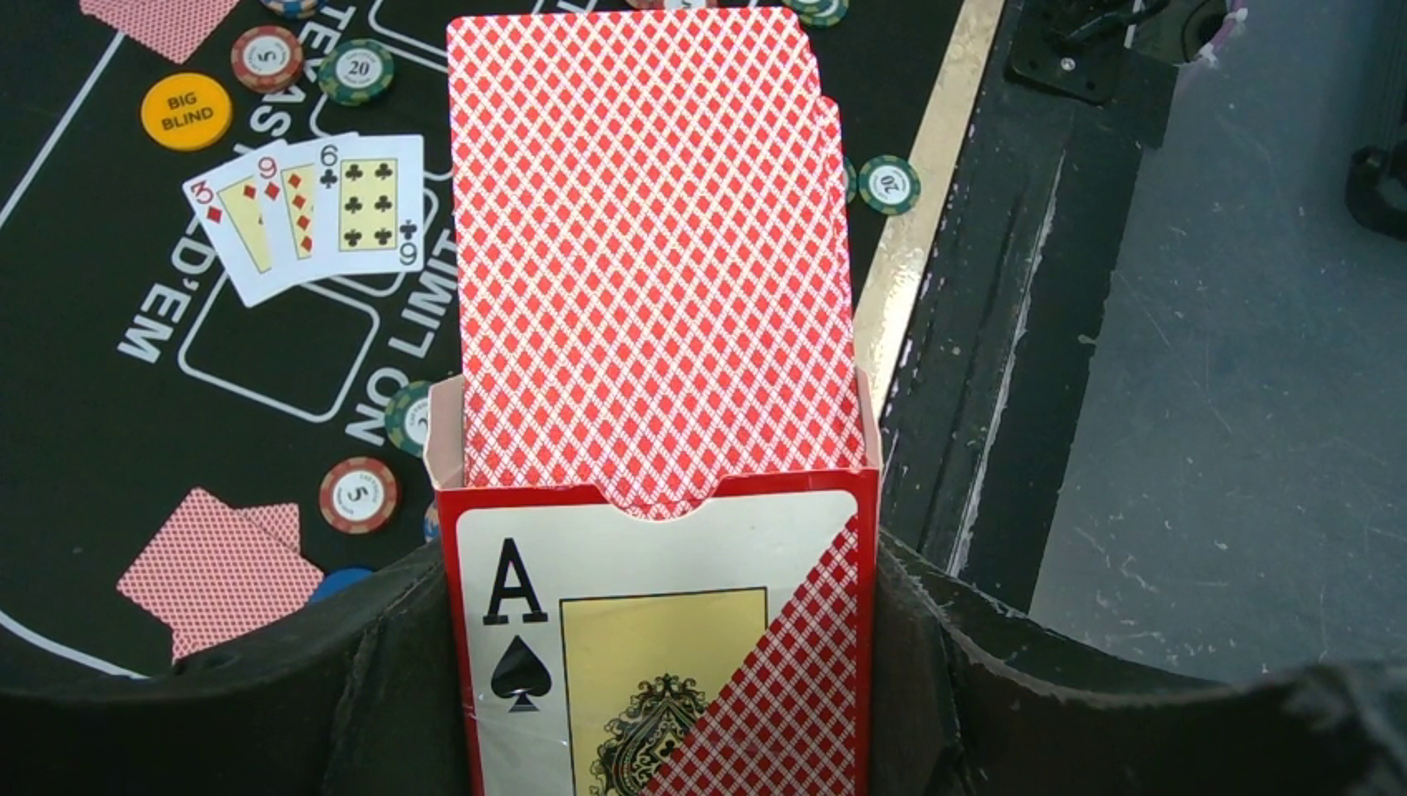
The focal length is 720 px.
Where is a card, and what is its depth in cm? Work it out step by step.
Position in the image: (369, 223)
Opposite edges: (316, 206), (424, 203)
Apparent size = √((424 - 316)² + (206 - 203)²) = 108 px
Physical size ≈ 6.2 cm
Depth = focal length · physical size / apparent size = 720 · 6.2 / 108 = 41.3 cm
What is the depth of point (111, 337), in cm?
39.2
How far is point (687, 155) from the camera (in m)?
0.119
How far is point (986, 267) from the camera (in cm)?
44.0
